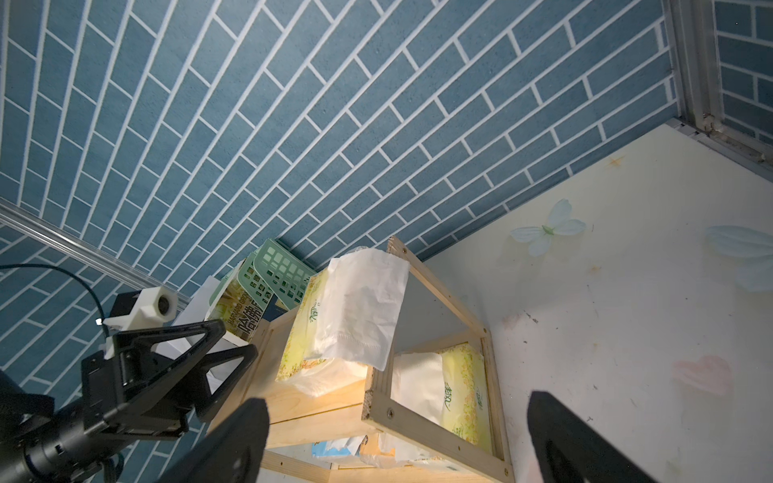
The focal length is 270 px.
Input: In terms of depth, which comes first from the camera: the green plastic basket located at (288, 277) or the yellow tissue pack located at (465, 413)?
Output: yellow tissue pack
